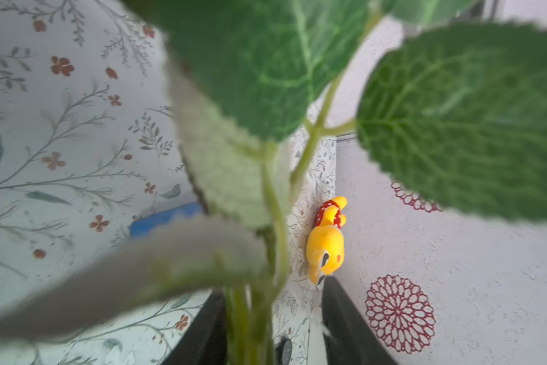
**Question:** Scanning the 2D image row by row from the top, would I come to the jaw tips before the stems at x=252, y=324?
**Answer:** yes

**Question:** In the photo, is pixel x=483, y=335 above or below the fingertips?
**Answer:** below

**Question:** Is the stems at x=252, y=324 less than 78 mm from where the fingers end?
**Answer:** yes

